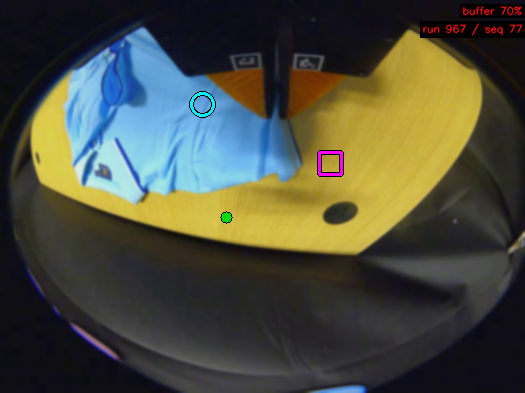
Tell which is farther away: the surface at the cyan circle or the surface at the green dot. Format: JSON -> {"estimate": "surface at the green dot"}
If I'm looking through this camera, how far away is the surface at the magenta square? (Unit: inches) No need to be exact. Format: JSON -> {"estimate_in": 7}
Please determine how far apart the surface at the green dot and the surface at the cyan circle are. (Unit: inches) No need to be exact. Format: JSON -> {"estimate_in": 7}
